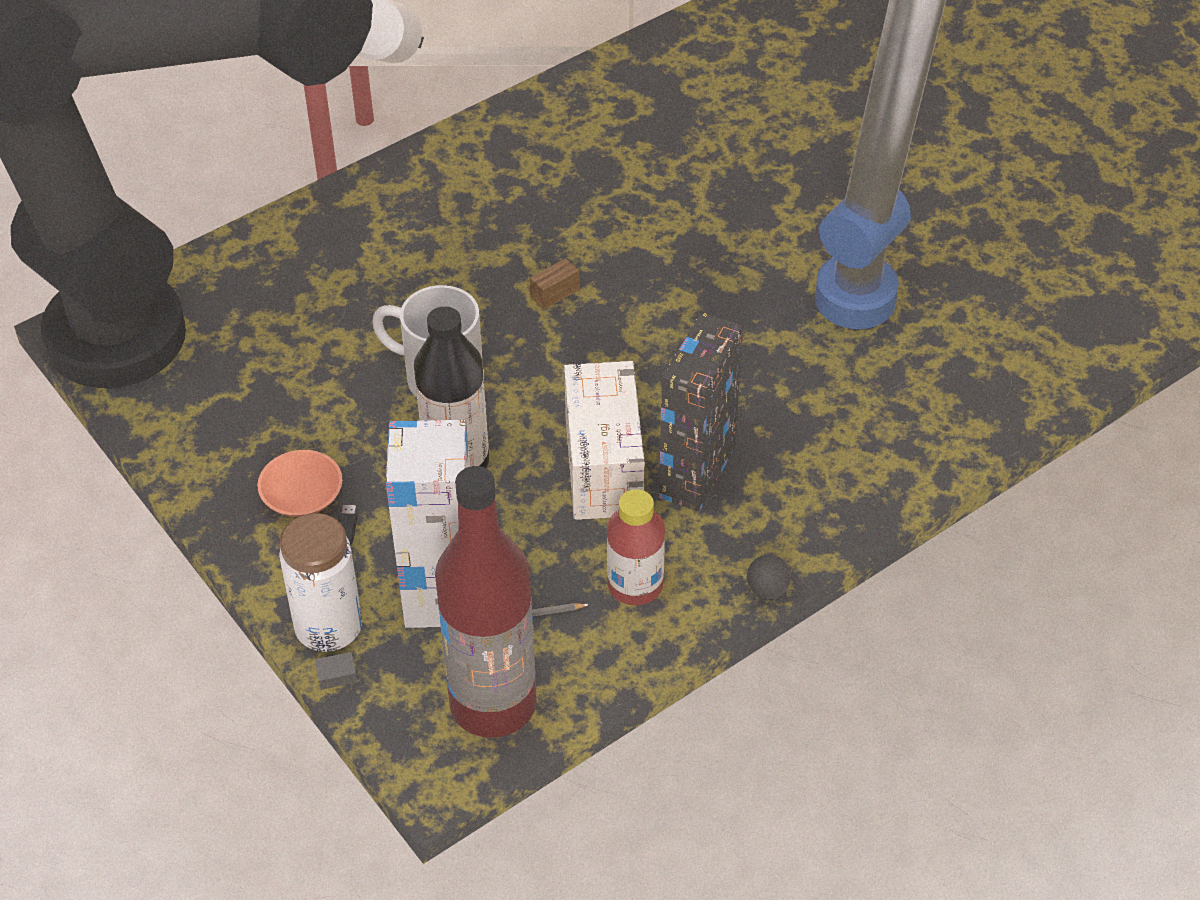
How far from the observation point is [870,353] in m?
2.087

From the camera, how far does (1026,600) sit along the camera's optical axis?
2640 millimetres

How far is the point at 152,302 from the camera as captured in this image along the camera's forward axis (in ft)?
6.649

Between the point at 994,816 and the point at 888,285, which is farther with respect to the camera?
the point at 994,816

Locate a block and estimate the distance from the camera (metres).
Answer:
(336, 670), 1.829 metres

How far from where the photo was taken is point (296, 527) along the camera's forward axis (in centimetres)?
178.4

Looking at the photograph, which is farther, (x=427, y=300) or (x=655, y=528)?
(x=427, y=300)

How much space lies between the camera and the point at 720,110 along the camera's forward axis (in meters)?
2.325

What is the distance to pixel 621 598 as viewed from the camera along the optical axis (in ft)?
6.191

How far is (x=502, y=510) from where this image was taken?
196.1 cm

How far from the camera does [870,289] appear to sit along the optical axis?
2.087 m

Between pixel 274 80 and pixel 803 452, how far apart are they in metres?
1.587

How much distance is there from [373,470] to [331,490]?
49 millimetres

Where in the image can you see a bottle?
(452,380)

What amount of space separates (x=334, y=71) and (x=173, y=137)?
4.548ft

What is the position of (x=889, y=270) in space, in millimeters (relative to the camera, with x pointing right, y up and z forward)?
(291, 181, 2112)

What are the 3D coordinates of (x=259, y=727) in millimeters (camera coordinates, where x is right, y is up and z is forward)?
(-410, -334, 2526)

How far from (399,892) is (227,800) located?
0.242 metres

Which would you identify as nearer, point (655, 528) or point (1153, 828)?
point (655, 528)
